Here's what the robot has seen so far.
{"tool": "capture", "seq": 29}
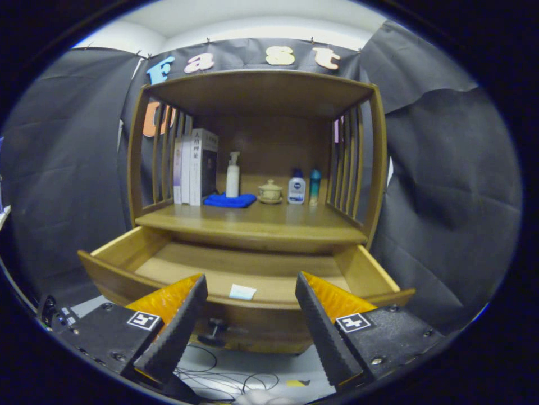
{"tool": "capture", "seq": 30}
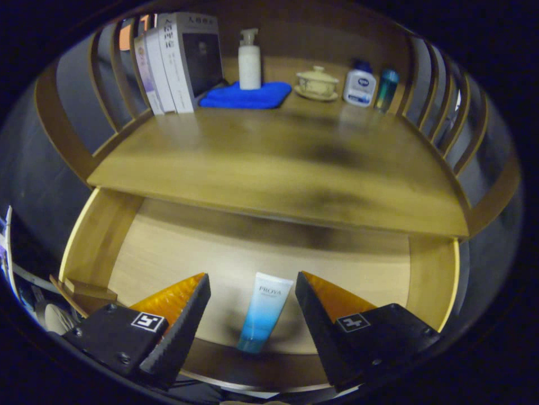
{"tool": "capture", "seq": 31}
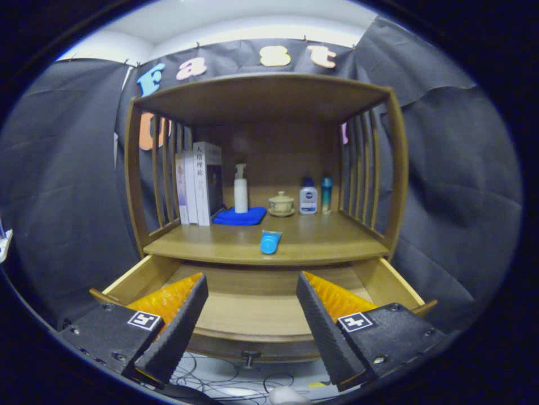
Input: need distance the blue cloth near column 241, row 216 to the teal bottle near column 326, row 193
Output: 314 mm
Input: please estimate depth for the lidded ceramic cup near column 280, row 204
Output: 570 mm
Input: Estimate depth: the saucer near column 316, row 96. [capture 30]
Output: 282 mm
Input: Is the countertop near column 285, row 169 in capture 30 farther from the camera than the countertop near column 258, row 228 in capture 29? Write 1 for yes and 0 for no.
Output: 0
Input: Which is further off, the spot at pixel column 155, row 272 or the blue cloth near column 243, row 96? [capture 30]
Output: The blue cloth near column 243, row 96
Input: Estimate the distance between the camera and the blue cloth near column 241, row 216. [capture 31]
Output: 523 mm
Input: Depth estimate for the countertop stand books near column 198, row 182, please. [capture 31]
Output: 475 mm
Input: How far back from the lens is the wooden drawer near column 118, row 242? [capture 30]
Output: 212 mm
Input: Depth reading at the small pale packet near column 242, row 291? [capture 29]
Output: 302 mm
